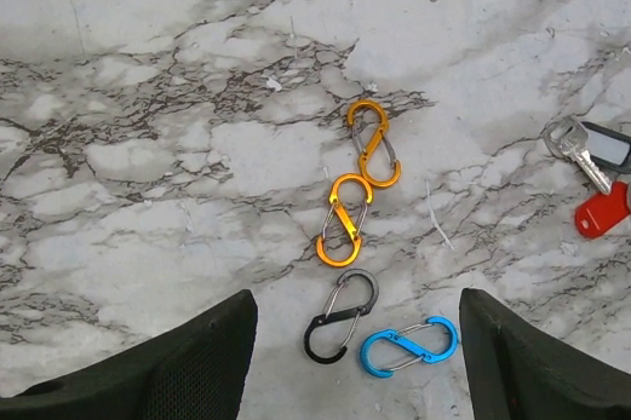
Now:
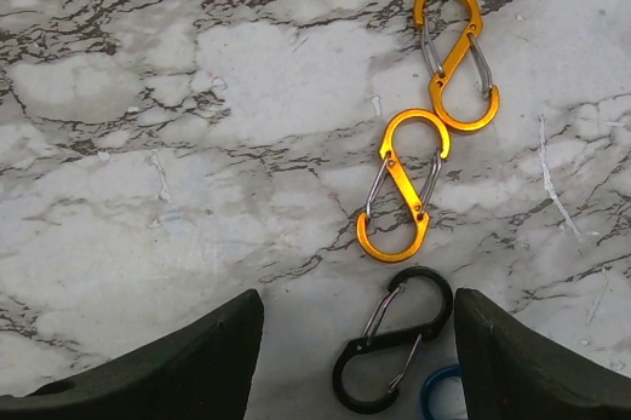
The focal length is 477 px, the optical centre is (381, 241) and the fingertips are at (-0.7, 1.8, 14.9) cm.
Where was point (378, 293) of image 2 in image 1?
[330, 287]
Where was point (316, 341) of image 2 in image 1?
[291, 319]
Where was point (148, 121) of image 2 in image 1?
[178, 181]
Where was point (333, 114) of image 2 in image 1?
[299, 177]
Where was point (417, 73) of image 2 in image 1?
[350, 152]
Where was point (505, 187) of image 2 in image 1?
[407, 220]
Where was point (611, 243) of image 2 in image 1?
[473, 254]
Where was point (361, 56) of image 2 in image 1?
[315, 142]
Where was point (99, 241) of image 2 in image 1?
[144, 258]
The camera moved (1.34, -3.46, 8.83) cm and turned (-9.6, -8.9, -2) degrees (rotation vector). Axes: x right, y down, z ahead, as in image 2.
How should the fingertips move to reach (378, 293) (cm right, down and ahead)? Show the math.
Match in image 1: (330, 287)
Lens distortion: small
Without the rotation = (330, 287) rotated by (9.6, 8.9, 2) degrees = (404, 206)
Disparity in y = 206 - 293 = -87 px
Pixels from centre = 206 - 241 = -35 px
Depth = (focal length * move down - pixels from centre * move ahead) / disparity = (477 * (-3.46) - (-35) * 8.83) / (-87) = (-1650.42 - (-309.05)) / (-87) = -1341.37 / (-87) = 15.4 cm
Right of the camera = (x - centre x) * depth / focal length = (378 - 381) * 15.4 / 477 = -0.1 cm
Down from the camera = (y - centre y) * depth / focal length = (293 - 241) * 15.4 / 477 = 1.7 cm
From the fingertips = (right, down, depth) - fingertips = (-0.1, 1.7, 15.4) - (-0.7, 1.8, 14.9) = (0.6, -0.1, 0.5) cm
Between the fingers? yes
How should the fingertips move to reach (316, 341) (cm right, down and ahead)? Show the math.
Match in image 1: (291, 319)
Lens distortion: small
Without the rotation = (291, 319) rotated by (9.6, 8.9, 2) degrees = (366, 236)
Disparity in y = 236 - 341 = -105 px
Pixels from centre = 236 - 241 = -5 px
Depth = (focal length * move down - pixels from centre * move ahead) / disparity = (477 * (-3.46) - (-5) * 8.83) / (-105) = (-1650.42 - (-44.15)) / (-105) = -1606.27 / (-105) = 15.3 cm
Right of the camera = (x - centre x) * depth / focal length = (316 - 381) * 15.3 / 477 = -2.1 cm
Down from the camera = (y - centre y) * depth / focal length = (341 - 241) * 15.3 / 477 = 3.2 cm
From the fingertips = (right, down, depth) - fingertips = (-2.1, 3.2, 15.3) - (-0.7, 1.8, 14.9) = (-1.4, 1.4, 0.4) cm
Between the fingers? maybe
